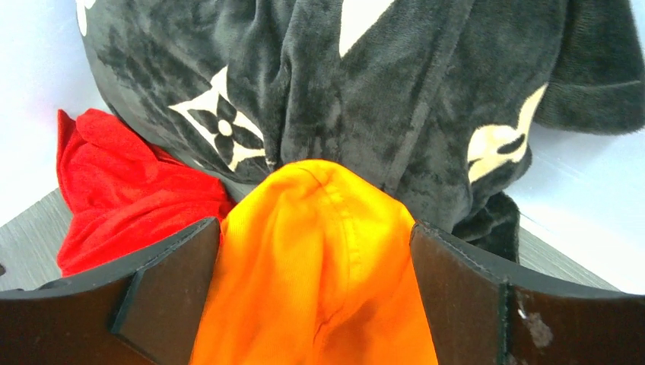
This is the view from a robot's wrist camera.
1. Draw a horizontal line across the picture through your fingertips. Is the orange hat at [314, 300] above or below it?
The orange hat at [314, 300] appears below the fingertips in the picture.
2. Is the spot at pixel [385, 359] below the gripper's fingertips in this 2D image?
Yes.
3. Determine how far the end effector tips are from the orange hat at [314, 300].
32 millimeters, roughly.
